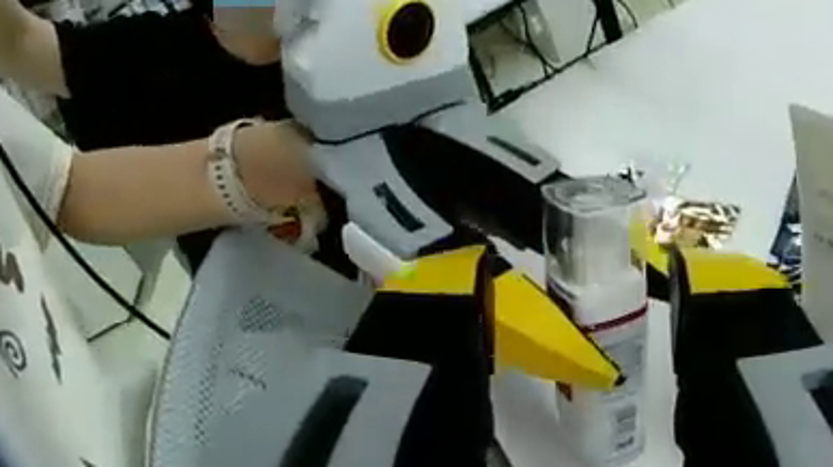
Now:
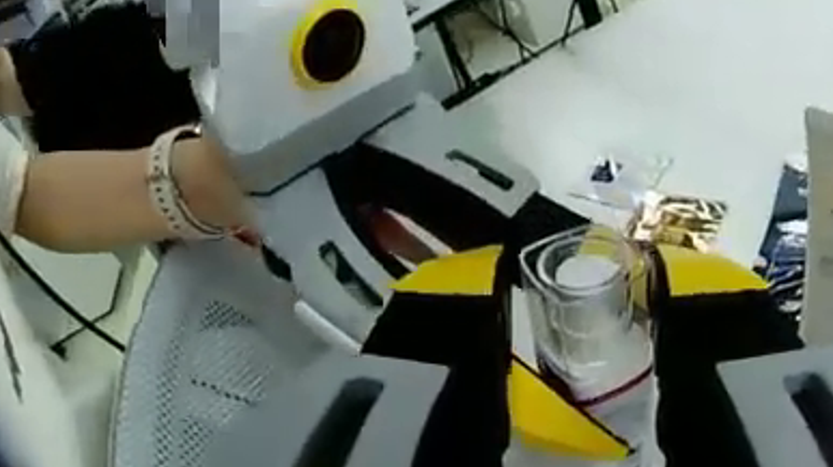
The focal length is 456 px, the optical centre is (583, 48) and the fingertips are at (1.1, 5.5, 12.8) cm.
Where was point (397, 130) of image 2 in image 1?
[446, 116]
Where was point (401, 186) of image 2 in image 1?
[447, 161]
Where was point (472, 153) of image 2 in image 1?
[506, 139]
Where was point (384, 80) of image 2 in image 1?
[446, 69]
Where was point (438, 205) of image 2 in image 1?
[476, 180]
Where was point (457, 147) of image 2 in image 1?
[494, 134]
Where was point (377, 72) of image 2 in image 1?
[444, 56]
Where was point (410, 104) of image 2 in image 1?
[456, 100]
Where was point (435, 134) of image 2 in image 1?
[477, 123]
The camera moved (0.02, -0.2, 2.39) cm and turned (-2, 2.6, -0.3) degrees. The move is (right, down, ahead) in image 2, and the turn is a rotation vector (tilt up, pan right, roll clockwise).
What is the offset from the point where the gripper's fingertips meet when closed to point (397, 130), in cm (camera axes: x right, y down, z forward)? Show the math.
Same point in image 1: (446, 116)
Lens distortion: too large to triangulate
Estimated depth ≈ 15.1 cm
Right of the camera ≈ -6.6 cm
Down from the camera ≈ 2.9 cm
Offset = (right, down, depth) − fingertips = (-6.6, 2.9, 15.1) − (1.1, 5.5, 12.8) = (-7.7, -2.6, 2.3) cm
Between the fingers? no
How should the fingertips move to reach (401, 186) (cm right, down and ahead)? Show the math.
Same point in image 1: (447, 161)
Lens distortion: too large to triangulate
Estimated depth ≈ 14.6 cm
Right of the camera ≈ -6.4 cm
Down from the camera ≈ 4.8 cm
Offset = (right, down, depth) − fingertips = (-6.4, 4.8, 14.6) − (1.1, 5.5, 12.8) = (-7.5, -0.7, 1.8) cm
Between the fingers? no
